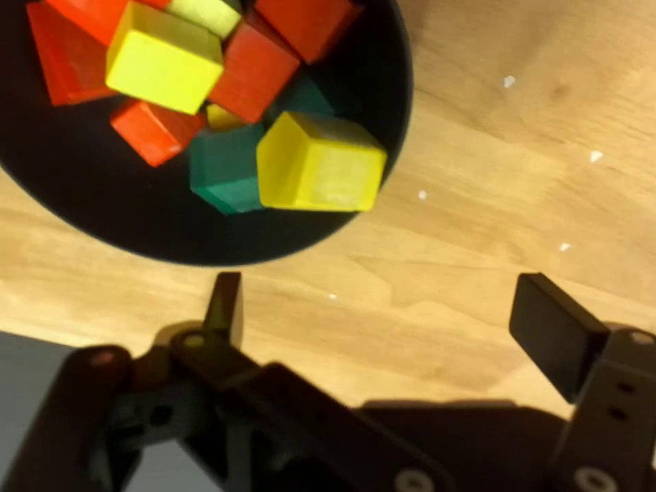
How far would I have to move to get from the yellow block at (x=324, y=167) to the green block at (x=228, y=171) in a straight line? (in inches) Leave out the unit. 2.4
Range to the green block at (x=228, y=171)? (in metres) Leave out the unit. 0.228
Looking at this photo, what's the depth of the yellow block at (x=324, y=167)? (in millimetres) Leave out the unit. 185
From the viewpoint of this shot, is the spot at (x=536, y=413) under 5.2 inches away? yes
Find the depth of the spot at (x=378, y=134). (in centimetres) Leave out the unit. 21.3
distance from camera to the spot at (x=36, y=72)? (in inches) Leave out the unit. 8.1
